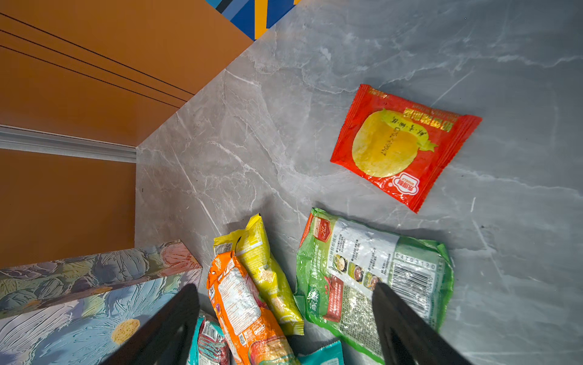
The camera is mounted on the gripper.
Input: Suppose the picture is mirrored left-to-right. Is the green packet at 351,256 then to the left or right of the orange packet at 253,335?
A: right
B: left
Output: B
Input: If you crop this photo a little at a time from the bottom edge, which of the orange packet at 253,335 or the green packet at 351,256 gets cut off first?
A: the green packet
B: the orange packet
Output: B
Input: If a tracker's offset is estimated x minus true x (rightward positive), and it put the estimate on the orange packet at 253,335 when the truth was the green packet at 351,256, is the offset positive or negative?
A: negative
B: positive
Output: A
